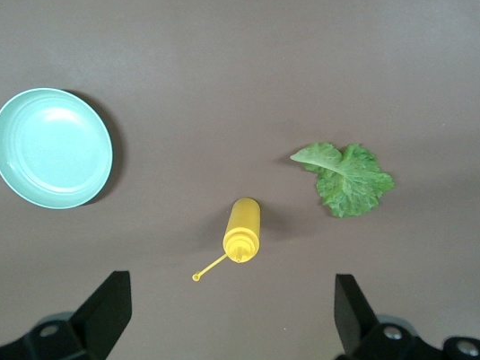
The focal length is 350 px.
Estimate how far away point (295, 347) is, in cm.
63.8
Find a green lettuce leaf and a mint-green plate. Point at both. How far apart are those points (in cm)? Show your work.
Green lettuce leaf: at (351, 180), depth ≈ 55.5 cm
Mint-green plate: at (52, 151), depth ≈ 57.5 cm
Difference in the image plane ≈ 49.4 cm
Depth difference = 57.5 - 55.5 = 2.0 cm
Straight-line distance = sqrt(difference in the image plane^2 + depth difference^2) = sqrt(49.4^2 + 2.0^2) = 49.4 cm
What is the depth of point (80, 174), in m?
0.581
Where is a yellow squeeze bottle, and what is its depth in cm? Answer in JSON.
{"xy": [243, 227], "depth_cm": 45.5}
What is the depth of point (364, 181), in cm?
55.7
